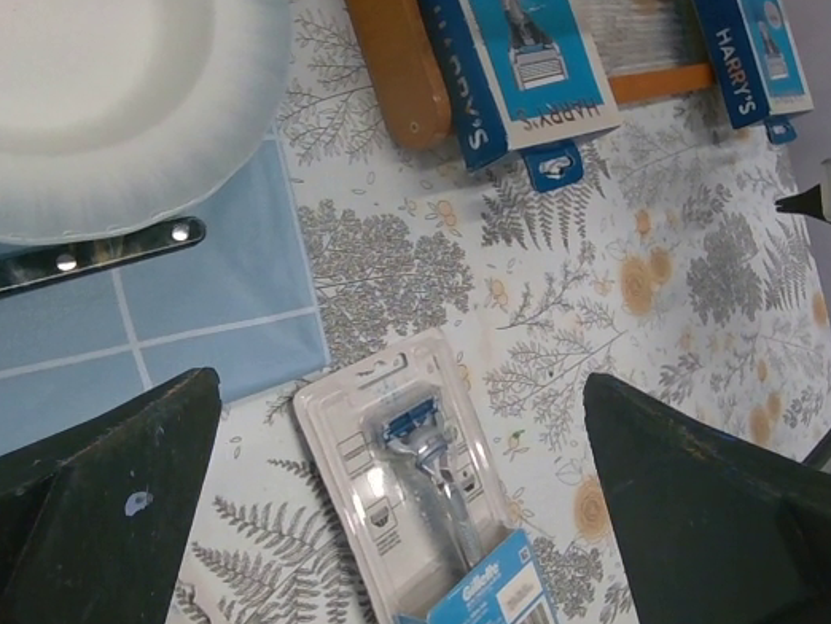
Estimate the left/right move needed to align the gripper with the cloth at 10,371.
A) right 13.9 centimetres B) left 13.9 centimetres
B) left 13.9 centimetres
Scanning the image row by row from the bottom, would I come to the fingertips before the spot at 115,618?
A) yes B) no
B) no
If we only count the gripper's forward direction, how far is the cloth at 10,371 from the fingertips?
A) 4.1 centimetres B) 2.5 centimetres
A) 4.1 centimetres
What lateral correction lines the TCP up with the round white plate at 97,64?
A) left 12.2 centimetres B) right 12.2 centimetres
A) left 12.2 centimetres
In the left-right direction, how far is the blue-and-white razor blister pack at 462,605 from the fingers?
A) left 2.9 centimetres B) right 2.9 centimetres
B) right 2.9 centimetres
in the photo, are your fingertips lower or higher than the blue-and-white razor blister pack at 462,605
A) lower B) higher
B) higher
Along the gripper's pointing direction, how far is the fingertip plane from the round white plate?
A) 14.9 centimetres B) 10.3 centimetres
A) 14.9 centimetres
